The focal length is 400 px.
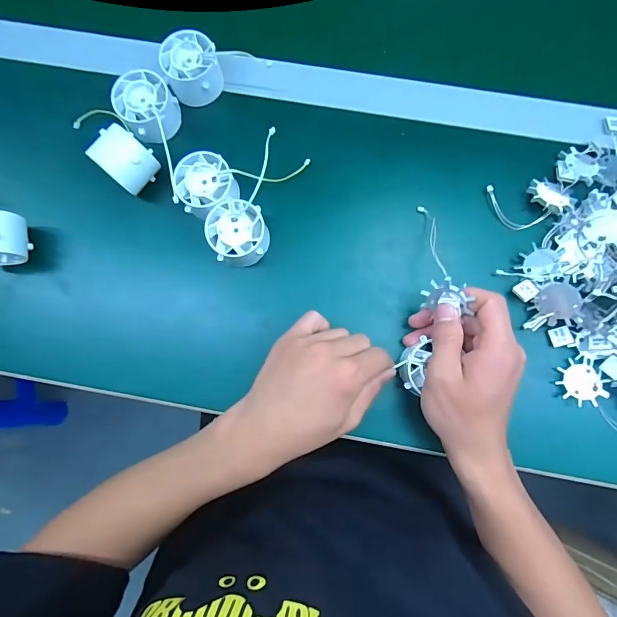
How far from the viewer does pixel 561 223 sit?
14.07 inches

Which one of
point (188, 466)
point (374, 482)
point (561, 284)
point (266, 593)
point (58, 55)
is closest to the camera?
point (266, 593)

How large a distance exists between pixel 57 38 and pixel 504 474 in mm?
623

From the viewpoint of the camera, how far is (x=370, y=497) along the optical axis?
1.178ft

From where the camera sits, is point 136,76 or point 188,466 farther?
point 136,76

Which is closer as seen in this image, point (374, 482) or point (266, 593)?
point (266, 593)

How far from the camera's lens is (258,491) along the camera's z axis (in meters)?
0.37

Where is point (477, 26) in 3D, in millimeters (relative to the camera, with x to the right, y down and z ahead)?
(304, -508, 728)

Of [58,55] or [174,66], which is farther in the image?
[58,55]

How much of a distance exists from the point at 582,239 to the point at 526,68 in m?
0.56

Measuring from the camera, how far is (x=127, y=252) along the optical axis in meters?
0.44

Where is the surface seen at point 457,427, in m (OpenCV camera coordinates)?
(0.108, 0.086, 0.292)

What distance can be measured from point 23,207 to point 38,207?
14 mm

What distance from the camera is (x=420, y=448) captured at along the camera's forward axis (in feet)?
1.18

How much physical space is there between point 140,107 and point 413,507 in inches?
16.55

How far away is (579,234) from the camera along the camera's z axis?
33.8 cm

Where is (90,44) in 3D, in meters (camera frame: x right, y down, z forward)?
(-0.245, -0.296, 0.455)

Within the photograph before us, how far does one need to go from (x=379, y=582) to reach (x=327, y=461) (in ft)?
0.60

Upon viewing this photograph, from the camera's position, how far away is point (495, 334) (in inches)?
11.21

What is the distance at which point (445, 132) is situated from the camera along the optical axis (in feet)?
1.24

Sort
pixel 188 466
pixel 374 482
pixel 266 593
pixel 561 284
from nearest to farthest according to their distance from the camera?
pixel 266 593, pixel 188 466, pixel 561 284, pixel 374 482

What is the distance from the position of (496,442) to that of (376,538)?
0.11 metres

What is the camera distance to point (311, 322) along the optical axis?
0.33 m
